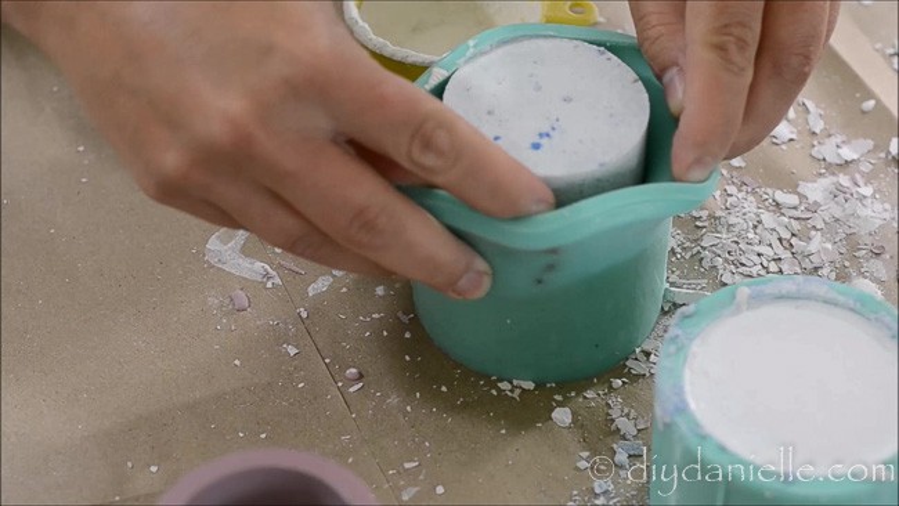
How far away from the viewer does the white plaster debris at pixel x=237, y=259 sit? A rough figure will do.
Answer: About 62cm.
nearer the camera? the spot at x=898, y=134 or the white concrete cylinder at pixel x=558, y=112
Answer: The white concrete cylinder at pixel x=558, y=112.
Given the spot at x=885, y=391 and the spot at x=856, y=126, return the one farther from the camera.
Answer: The spot at x=856, y=126.
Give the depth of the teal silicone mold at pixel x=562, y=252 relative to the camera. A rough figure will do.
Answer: About 53cm.
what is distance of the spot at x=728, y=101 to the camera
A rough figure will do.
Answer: About 52cm.
